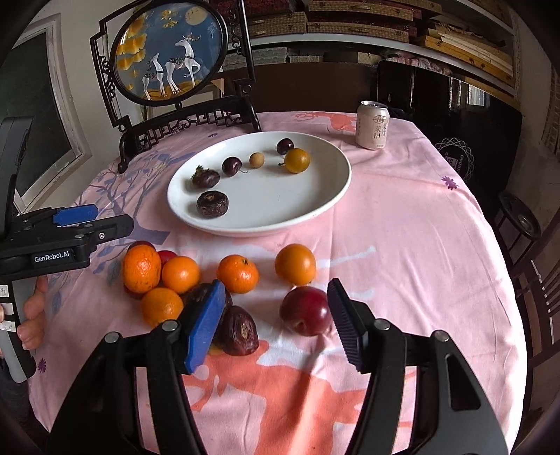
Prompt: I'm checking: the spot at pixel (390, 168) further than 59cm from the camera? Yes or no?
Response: no

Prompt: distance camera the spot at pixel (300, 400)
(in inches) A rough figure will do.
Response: Its depth is about 5in.

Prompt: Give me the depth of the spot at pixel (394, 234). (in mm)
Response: It's 221mm away.

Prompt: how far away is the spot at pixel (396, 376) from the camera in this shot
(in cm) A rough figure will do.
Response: Somewhere near 5cm.

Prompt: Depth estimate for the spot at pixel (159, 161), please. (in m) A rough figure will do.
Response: About 0.43m.

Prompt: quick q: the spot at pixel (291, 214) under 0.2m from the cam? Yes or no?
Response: no

